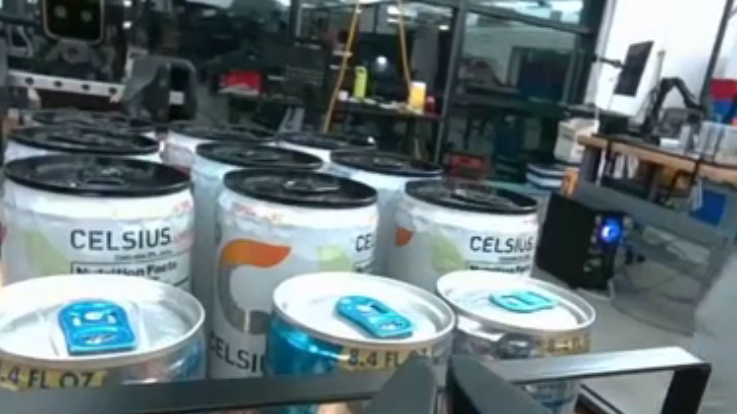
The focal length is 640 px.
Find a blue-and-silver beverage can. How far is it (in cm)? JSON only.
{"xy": [75, 330], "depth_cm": 15.3}
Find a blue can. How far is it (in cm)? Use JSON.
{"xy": [351, 320], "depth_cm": 18.1}
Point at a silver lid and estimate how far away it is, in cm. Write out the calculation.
Pixel: (479, 292)
Opposite edges: (439, 288), (593, 319)
Apparent size = sqrt((593 - 439)^2 + (319 - 288)^2) = 157 px
Actual size ≈ 5.2 cm
Distance from the camera = focal length * actual size / apparent size = 640 * 5.2 / 157 = 21.2 cm
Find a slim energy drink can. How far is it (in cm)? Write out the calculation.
Pixel: (466, 223)
Opposite edges: (397, 231), (534, 244)
Apparent size = sqrt((534 - 397)^2 + (244 - 231)^2) = 138 px
Actual size ≈ 5.0 cm
Distance from the camera = focal length * actual size / apparent size = 640 * 5.0 / 138 = 23.2 cm
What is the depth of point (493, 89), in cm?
446.1
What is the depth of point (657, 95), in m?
3.713
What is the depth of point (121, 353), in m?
0.147
